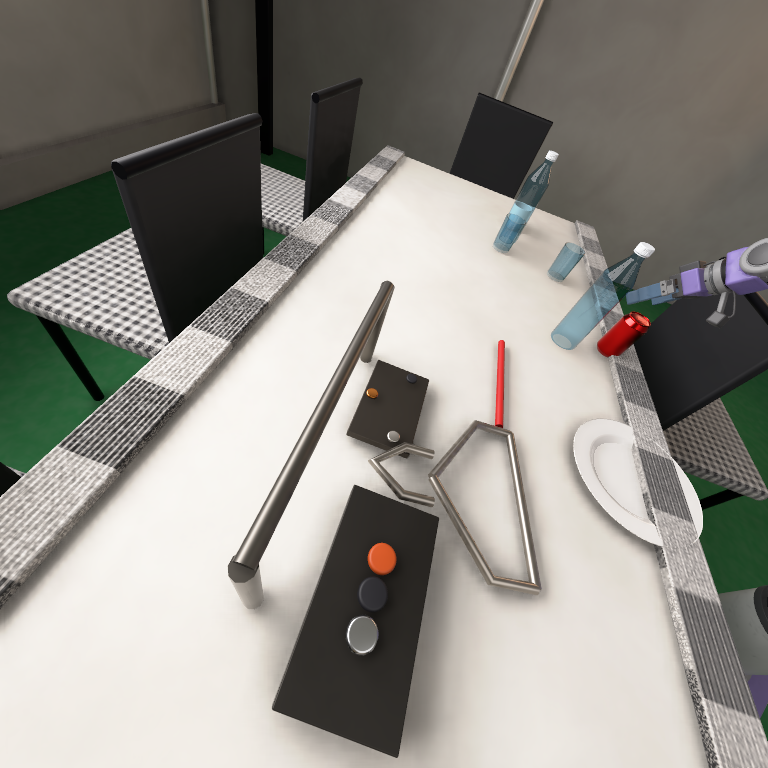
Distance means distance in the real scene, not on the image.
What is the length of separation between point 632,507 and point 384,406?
49.3cm

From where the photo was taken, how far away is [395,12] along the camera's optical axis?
228.1 cm

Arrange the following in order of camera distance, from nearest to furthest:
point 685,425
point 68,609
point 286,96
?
1. point 68,609
2. point 685,425
3. point 286,96

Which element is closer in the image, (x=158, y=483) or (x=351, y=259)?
(x=158, y=483)

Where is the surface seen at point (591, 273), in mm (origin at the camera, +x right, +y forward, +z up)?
(729, 1198, 388)

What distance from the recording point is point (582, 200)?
8.973 ft

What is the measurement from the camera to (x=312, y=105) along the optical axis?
1104mm

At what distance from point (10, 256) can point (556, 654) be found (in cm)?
245.8

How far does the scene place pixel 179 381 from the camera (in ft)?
1.780

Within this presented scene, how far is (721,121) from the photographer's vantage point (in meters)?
2.226

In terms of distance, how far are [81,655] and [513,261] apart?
1289 millimetres

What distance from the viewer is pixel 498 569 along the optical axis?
0.502 metres

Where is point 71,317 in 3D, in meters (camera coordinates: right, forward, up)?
(-0.819, 0.893, 0.174)

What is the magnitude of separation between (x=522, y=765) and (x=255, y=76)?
154.67 inches

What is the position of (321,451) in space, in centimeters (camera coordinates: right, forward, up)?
(-10.0, 54.8, -10.9)

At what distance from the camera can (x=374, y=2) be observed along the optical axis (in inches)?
89.55

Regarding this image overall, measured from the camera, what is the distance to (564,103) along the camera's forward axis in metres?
2.368

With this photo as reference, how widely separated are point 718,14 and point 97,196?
373.2 centimetres

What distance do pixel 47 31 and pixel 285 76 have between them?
4.884 feet

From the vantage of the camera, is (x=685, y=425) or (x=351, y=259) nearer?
(x=351, y=259)

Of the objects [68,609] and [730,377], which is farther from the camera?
[730,377]

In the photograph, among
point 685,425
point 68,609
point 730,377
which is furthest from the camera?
point 685,425

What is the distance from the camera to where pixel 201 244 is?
0.810 metres
